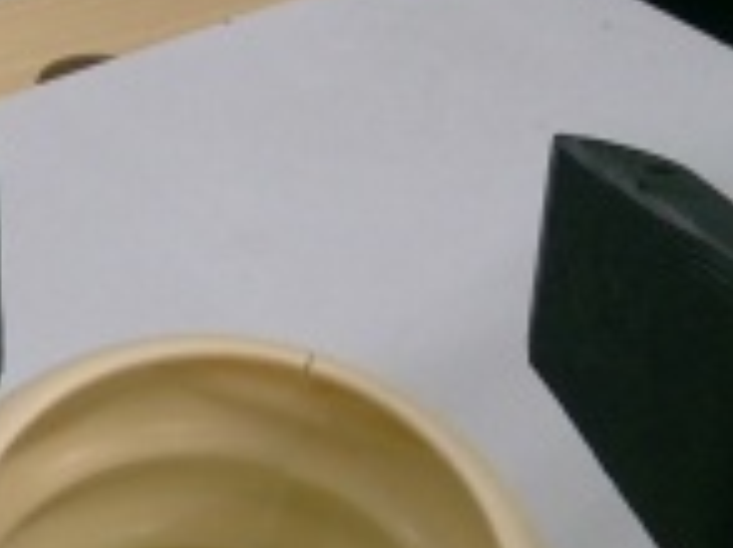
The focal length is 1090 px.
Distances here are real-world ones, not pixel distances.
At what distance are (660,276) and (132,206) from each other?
28.0cm

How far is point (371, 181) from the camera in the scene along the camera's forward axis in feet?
1.288

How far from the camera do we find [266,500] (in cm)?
21.1

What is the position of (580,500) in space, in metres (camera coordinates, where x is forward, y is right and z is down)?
(0.309, 0.056, 0.061)

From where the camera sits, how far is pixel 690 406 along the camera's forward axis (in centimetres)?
9.4

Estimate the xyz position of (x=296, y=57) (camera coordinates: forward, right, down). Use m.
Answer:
(0.444, -0.029, -0.090)

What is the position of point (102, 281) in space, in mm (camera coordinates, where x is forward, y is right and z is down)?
(328, -82, 2)

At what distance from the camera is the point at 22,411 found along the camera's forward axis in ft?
0.555

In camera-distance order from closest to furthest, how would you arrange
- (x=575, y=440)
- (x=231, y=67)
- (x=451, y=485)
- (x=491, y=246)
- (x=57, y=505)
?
(x=451, y=485) < (x=57, y=505) < (x=575, y=440) < (x=491, y=246) < (x=231, y=67)

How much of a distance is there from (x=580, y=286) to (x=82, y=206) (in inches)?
10.59

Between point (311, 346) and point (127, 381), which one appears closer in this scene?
point (127, 381)

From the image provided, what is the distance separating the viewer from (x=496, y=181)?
408 mm

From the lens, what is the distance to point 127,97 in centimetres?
39.9

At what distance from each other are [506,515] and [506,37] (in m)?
0.351

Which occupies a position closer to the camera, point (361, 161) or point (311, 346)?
point (311, 346)

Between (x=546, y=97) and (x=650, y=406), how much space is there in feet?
1.223

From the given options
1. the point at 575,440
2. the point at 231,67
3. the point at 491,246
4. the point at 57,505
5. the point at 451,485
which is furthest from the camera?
the point at 231,67

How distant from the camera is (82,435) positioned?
0.187 meters

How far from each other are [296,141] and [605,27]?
0.189 meters

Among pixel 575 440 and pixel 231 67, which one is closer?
pixel 575 440

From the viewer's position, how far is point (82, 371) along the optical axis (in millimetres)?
176

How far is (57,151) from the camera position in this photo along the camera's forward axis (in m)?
0.369

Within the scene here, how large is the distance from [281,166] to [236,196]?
0.084 ft
